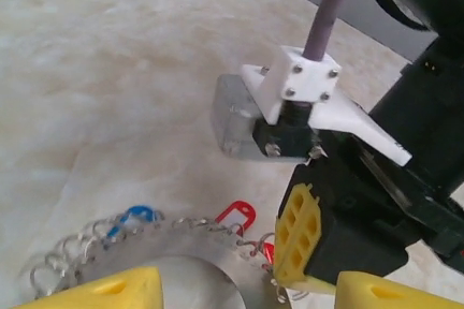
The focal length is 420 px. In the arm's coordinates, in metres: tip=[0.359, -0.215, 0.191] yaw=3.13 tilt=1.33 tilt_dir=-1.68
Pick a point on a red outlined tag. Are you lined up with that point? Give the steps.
Red outlined tag: pixel (240, 212)
Where the gripper would land if it went straight down: below the image
Gap right in the image ≈ 0.053 m
Gap up in the image ≈ 0.164 m
Image right, in the arm's axes = (cos(yaw), sin(yaw)) = (cos(3.13), sin(3.13)) = (-1.000, 0.012)
Image up, in the arm's axes = (-sin(yaw), cos(yaw)) = (-0.012, -1.000)
Move = gap right × image right + gap up × image up = 0.053 × (-1.000, 0.012) + 0.164 × (-0.012, -1.000) = (-0.055, -0.163) m
Goal = tip + move = (0.359, -0.215) + (-0.055, -0.163) = (0.304, -0.378) m
Length of the move = √((-0.055)² + (-0.163)²) = 0.172 m
Lined up (within 0.02 m)? 0.172 ≥ 0.02, so no
